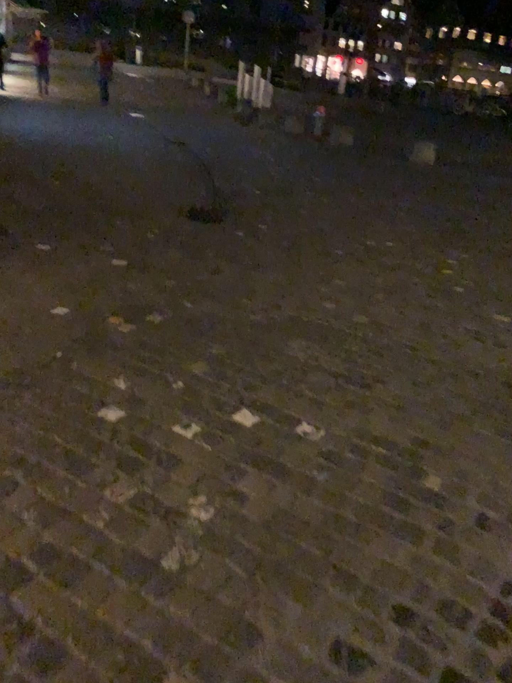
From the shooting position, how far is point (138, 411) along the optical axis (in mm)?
2275

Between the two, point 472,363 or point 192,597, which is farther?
point 472,363

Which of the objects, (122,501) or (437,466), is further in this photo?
(437,466)

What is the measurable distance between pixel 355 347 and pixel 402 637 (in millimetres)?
1853

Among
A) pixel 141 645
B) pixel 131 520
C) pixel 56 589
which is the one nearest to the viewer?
pixel 141 645

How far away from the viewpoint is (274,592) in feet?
5.01

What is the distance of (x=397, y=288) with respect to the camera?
13.9 ft

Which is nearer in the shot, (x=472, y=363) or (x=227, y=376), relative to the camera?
(x=227, y=376)

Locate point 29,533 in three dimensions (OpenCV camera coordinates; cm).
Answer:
(-65, 57, 162)

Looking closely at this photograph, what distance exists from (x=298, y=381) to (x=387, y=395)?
418 mm

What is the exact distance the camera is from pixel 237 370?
2709 mm

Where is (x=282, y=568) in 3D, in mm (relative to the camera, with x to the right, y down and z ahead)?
(79, 666, 1608)

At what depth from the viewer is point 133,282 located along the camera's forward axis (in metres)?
3.75

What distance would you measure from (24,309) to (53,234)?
1620 mm

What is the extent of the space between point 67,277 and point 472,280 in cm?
315

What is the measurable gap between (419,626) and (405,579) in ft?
0.53

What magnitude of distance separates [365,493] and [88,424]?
3.46ft

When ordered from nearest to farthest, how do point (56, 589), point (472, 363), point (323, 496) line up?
1. point (56, 589)
2. point (323, 496)
3. point (472, 363)

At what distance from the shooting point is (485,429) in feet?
8.14

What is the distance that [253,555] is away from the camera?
1643 mm

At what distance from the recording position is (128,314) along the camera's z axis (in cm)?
323

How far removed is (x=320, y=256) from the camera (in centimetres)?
487

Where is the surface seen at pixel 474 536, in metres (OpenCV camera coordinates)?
(0.71, 0.65, 1.83)
